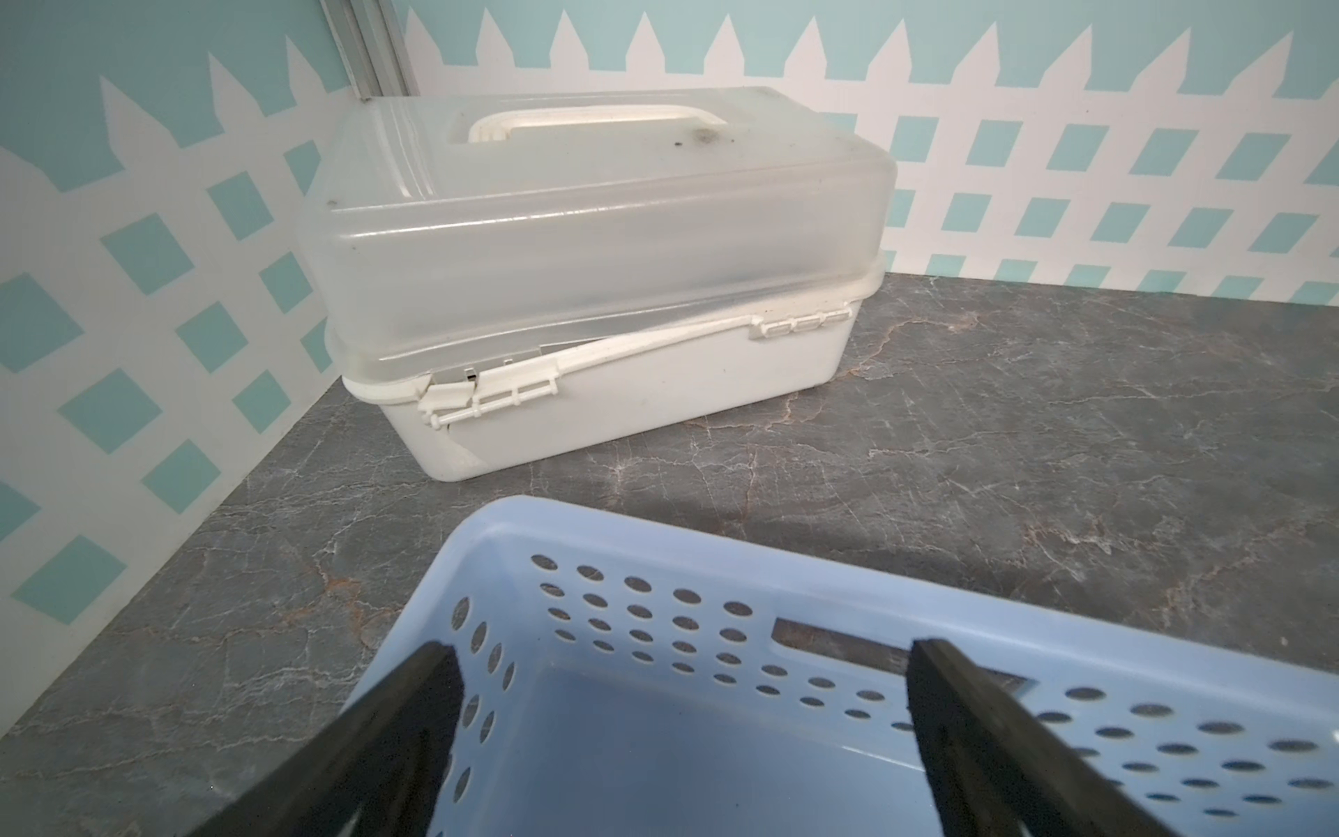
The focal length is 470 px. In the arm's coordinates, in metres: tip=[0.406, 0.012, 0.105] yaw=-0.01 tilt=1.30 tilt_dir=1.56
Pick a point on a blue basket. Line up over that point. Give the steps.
Blue basket: at (644, 719)
Going straight down, the gripper lands at: (676, 787)
Error right in the image ≈ -0.012 m
Error up in the image ≈ 0.019 m
Image right, in the arm's axes = (cos(yaw), sin(yaw)) = (cos(-0.01), sin(-0.01)) = (1.000, -0.010)
Image up, in the arm's axes = (-sin(yaw), cos(yaw)) = (0.010, 1.000)
Move = error right × image right + error up × image up = -0.012 × (1.000, -0.010) + 0.019 × (0.010, 1.000) = (-0.012, 0.019) m
Target = tip + move = (0.406, 0.012) + (-0.012, 0.019) = (0.394, 0.031) m
Length of the move = √((-0.012)² + 0.019²) = 0.022 m
Lined up before the move (within 0.02 m)? 0.022 ≥ 0.02, so no
